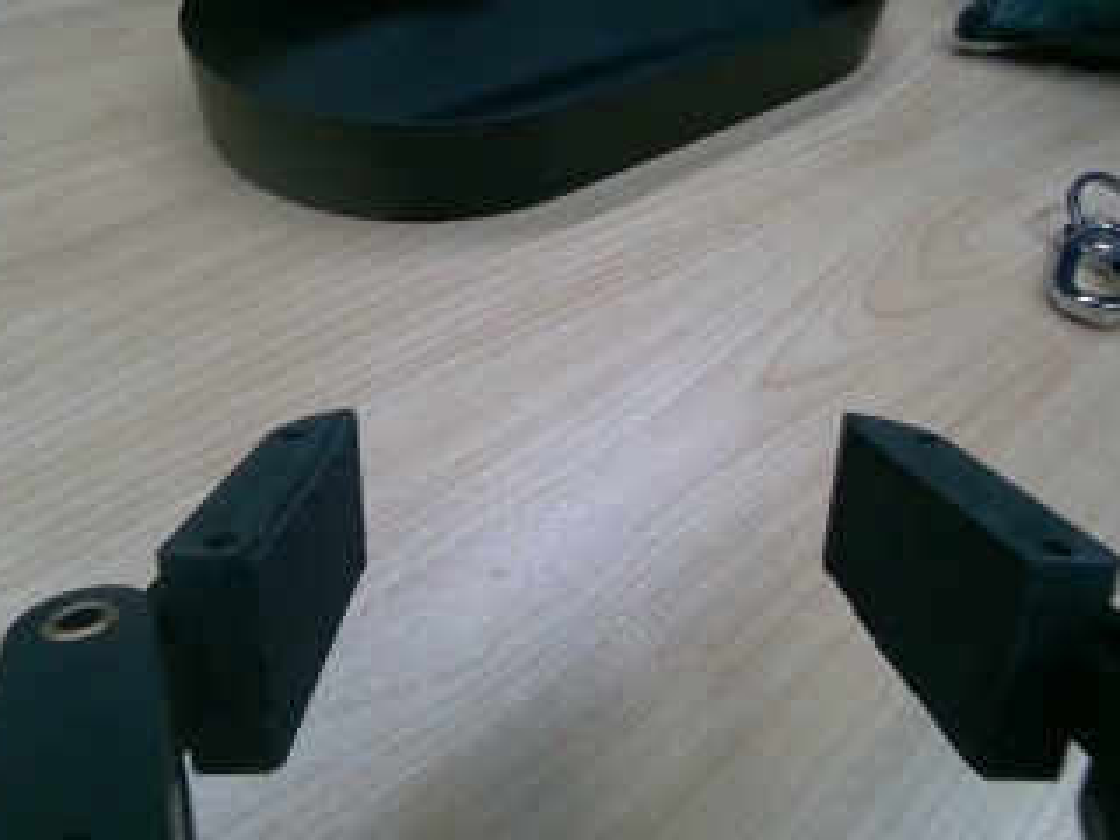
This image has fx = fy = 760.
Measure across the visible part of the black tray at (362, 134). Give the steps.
Real span ≈ 19.1 cm
Edge pixels: (204, 110), (764, 110)
Span in pixels = 764 - 204 = 560 px
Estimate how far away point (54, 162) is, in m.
0.238
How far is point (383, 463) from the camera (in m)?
0.166
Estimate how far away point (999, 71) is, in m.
0.317
